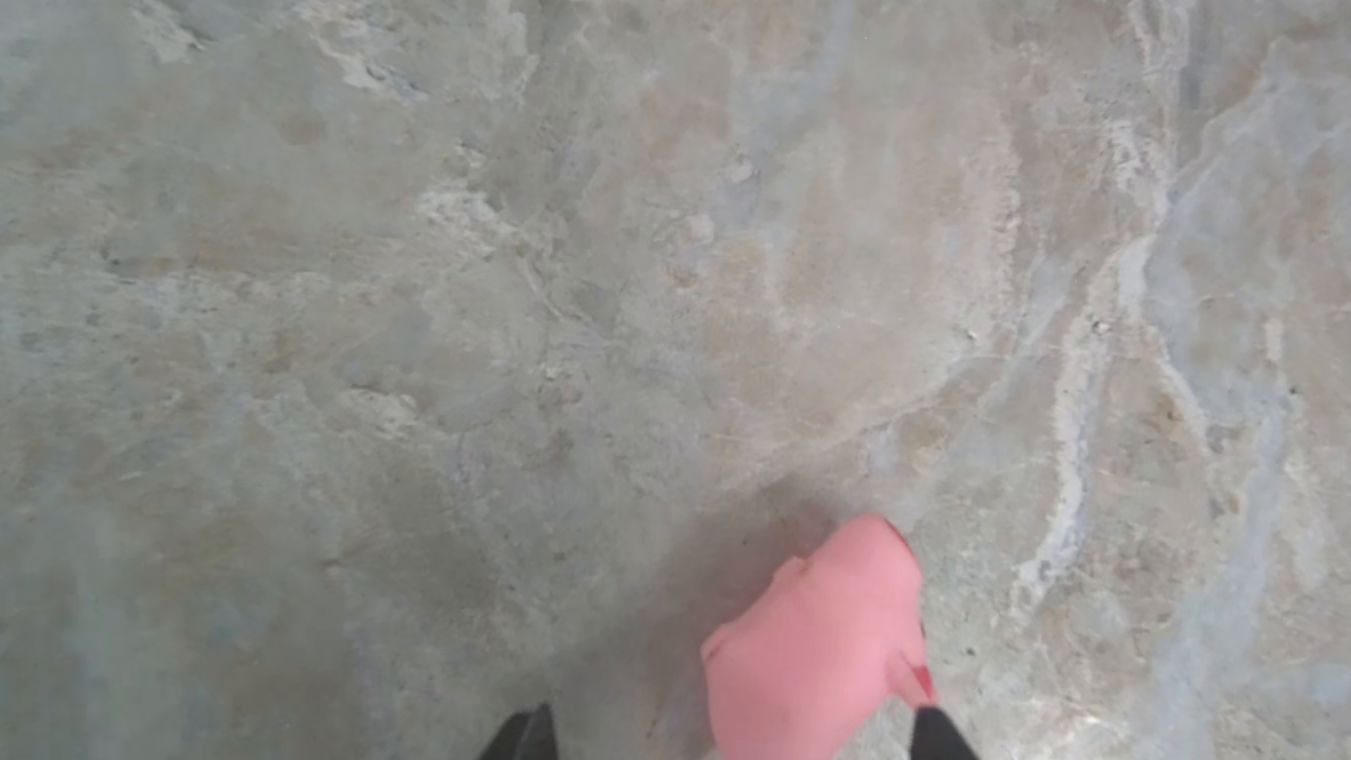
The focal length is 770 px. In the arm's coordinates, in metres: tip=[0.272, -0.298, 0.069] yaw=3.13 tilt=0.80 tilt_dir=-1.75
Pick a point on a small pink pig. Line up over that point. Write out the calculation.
Small pink pig: at (812, 665)
Where the gripper would land: (681, 680)
Error right in the image ≈ 0.020 m
Error up in the image ≈ 0.004 m
Image right, in the arm's axes = (cos(yaw), sin(yaw)) = (cos(3.13), sin(3.13)) = (-1.000, 0.012)
Image up, in the arm's axes = (-sin(yaw), cos(yaw)) = (-0.012, -1.000)
Move = error right × image right + error up × image up = 0.020 × (-1.000, 0.012) + 0.004 × (-0.012, -1.000) = (-0.020, -0.004) m
Goal = tip + move = (0.272, -0.298) + (-0.020, -0.004) = (0.252, -0.302) m
Length of the move = √((-0.020)² + (-0.004)²) = 0.02040 m
Lined up already (within 0.02 m)? 0.02040 ≥ 0.02, so no
